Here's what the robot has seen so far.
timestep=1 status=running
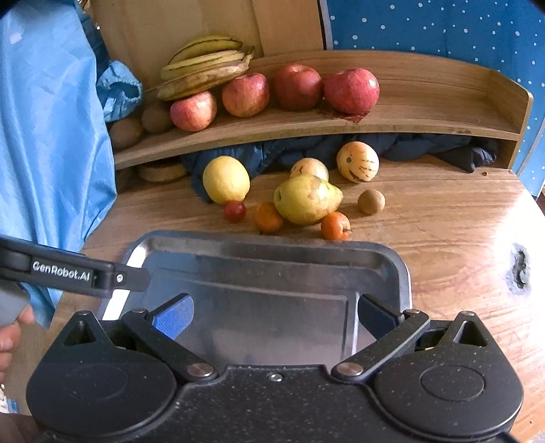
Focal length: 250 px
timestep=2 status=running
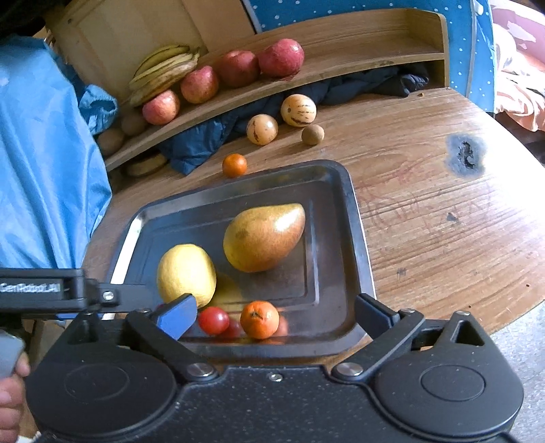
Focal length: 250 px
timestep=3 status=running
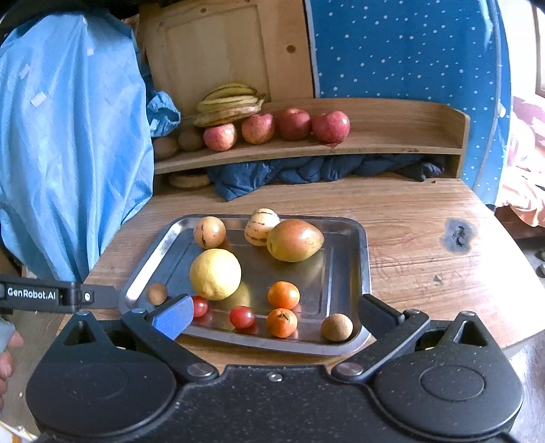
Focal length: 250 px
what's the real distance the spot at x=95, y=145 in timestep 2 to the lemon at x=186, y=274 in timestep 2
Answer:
Approx. 13.8 inches.
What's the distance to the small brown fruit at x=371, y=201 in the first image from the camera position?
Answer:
Approx. 9.9 inches.
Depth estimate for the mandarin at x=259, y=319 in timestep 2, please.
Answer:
Approx. 6.9 inches.
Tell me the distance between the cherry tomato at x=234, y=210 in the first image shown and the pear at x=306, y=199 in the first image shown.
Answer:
Approx. 3.6 inches.
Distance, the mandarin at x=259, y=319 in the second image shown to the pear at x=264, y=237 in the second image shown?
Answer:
Approx. 2.4 inches.
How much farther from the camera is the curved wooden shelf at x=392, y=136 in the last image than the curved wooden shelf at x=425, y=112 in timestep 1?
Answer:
6.7 inches.
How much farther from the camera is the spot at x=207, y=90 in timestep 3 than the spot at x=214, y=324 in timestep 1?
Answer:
10.0 inches.
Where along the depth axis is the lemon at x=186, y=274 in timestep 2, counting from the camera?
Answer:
Approx. 7.8 inches.
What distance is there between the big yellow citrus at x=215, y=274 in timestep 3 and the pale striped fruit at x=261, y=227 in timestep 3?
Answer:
Approx. 3.6 inches.
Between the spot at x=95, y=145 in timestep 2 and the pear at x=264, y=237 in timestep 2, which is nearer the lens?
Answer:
The pear at x=264, y=237 in timestep 2.
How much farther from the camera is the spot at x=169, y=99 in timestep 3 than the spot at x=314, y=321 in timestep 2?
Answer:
10.1 inches.
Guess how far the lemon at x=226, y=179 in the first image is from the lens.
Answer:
Approx. 10.7 inches.
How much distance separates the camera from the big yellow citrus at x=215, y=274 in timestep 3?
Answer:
Approx. 9.9 inches.
